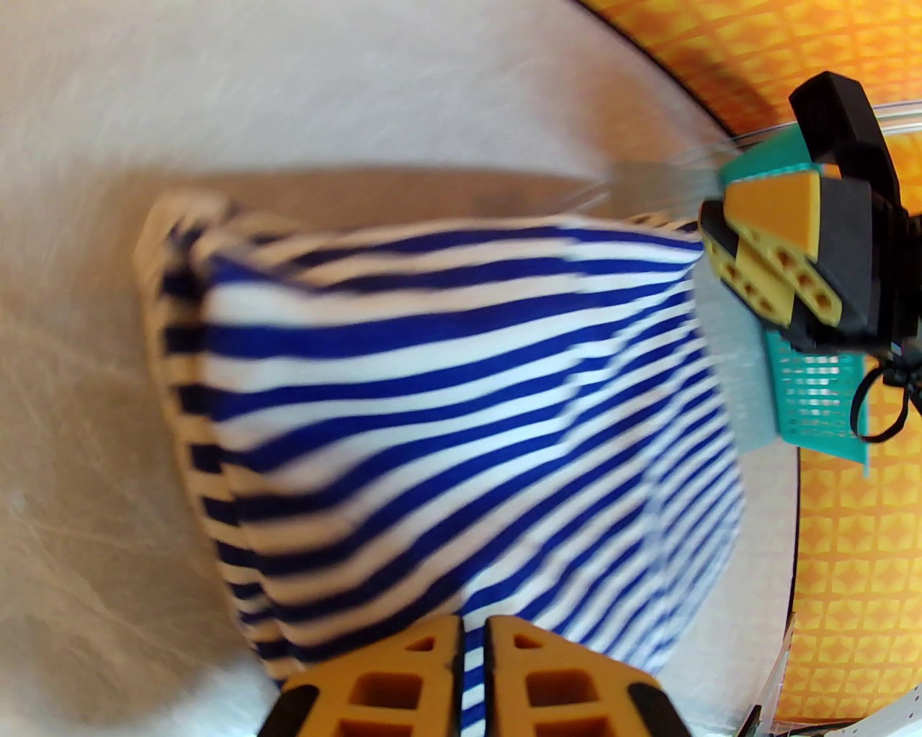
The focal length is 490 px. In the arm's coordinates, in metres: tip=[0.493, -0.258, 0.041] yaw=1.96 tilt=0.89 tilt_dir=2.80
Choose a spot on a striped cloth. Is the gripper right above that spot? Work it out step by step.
Striped cloth: pixel (472, 418)
Spot straight below the gripper: (403, 592)
Error right in the picture ≈ 0.022 m
Error up in the picture ≈ 0.041 m
Picture right, in the arm's axes = (cos(yaw), sin(yaw)) = (cos(1.96), sin(1.96)) = (-0.379, 0.925)
Picture up, in the arm's axes = (-sin(yaw), cos(yaw)) = (-0.925, -0.379)
Move = error right × picture right + error up × picture up = 0.022 × (-0.379, 0.925) + 0.041 × (-0.925, -0.379) = (-0.046, 0.005) m
New position = tip + move = (0.493, -0.258) + (-0.046, 0.005) = (0.447, -0.253) m
Distance to move = √((-0.046)² + 0.005²) = 0.046 m
Lined up (within 0.02 m)? 0.046 ≥ 0.02, so no
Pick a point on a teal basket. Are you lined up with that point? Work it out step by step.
Teal basket: pixel (815, 387)
Spot straight below the gripper: (403, 592)
Error right in the picture ≈ 0.411 m
Error up in the picture ≈ 0.074 m
Picture right, in the arm's axes = (cos(yaw), sin(yaw)) = (cos(1.96), sin(1.96)) = (-0.379, 0.925)
Picture up, in the arm's axes = (-sin(yaw), cos(yaw)) = (-0.925, -0.379)
Move = error right × picture right + error up × picture up = 0.411 × (-0.379, 0.925) + 0.074 × (-0.925, -0.379) = (-0.224, 0.352) m
New position = tip + move = (0.493, -0.258) + (-0.224, 0.352) = (0.269, 0.094) m
Distance to move = √((-0.224)² + 0.352²) = 0.417 m
Lined up (within 0.02 m)? 0.417 ≥ 0.02, so no
